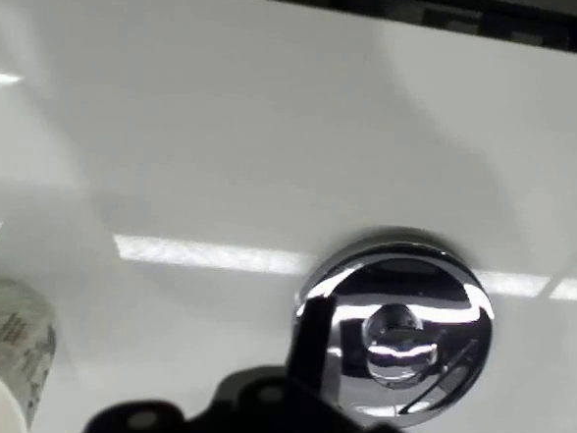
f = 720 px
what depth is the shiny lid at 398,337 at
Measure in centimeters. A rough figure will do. 44 centimeters.
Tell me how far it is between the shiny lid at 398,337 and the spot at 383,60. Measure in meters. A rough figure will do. 0.17 meters.
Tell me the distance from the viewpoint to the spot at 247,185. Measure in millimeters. 430 millimeters.
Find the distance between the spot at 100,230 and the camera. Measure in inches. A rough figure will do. 17 inches.
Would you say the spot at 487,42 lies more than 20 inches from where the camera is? No.
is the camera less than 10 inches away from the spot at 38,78 No.
